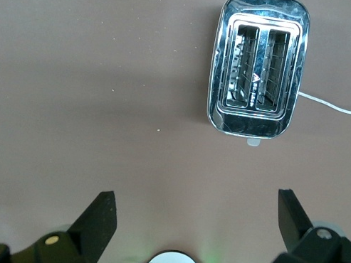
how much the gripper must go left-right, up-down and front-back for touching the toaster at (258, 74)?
right by 86 mm / up by 60 mm / forward by 301 mm

